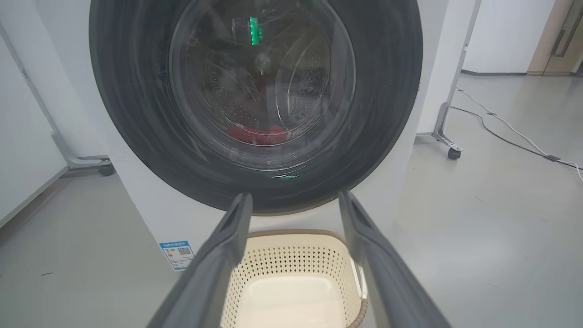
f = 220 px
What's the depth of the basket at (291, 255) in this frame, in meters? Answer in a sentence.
From the viewpoint of this photo, the basket at (291, 255) is 0.501 meters away.
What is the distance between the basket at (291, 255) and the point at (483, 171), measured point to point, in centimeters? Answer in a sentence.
As the crow flies, the basket at (291, 255) to the point at (483, 171) is 87.5 centimeters.
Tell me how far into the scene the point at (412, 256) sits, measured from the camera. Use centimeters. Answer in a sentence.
Measured from the camera, the point at (412, 256) is 56.3 centimeters away.
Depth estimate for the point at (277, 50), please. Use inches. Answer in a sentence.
Seen from the camera, the point at (277, 50) lies at a depth of 13.7 inches.
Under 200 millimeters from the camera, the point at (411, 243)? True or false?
False
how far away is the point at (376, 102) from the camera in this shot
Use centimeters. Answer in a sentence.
Measured from the camera, the point at (376, 102) is 33.5 centimeters away.
